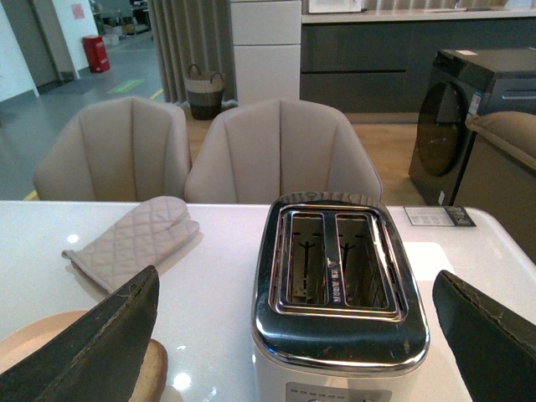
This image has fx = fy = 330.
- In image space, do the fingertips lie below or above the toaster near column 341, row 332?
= above
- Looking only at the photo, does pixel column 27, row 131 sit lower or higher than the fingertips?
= higher
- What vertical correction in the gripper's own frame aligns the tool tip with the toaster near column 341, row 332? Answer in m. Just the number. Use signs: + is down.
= 0.153
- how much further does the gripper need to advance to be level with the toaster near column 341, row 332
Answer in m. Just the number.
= 0.104
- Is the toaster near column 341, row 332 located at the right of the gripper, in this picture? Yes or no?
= yes
